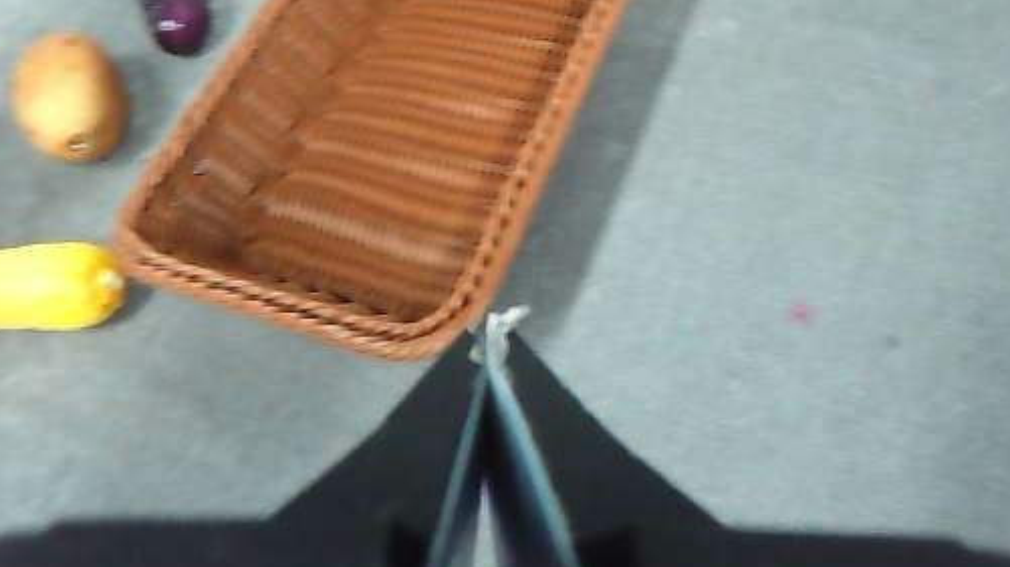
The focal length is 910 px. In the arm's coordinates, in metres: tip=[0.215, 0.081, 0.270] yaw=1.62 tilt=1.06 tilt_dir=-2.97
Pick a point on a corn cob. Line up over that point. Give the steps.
Corn cob: pixel (13, 289)
Spot straight below the gripper: below the image
Error right in the image: about -0.280 m
Error up in the image: about 0.166 m
Image right, in the arm's axes = (cos(yaw), sin(yaw)) = (cos(1.62), sin(1.62)) = (-0.049, 0.999)
Image up, in the arm's axes = (-sin(yaw), cos(yaw)) = (-0.999, -0.049)
Move = error right * image right + error up * image up = -0.280 * (-0.049, 0.999) + 0.166 * (-0.999, -0.049) = (-0.152, -0.288) m
New position = tip + move = (0.215, 0.081) + (-0.152, -0.288) = (0.063, -0.207) m
Length of the move = sqrt((-0.152)^2 + (-0.288)^2) = 0.326 m
Lined up to begin with (within 0.02 m)? 0.326 >= 0.02, so no
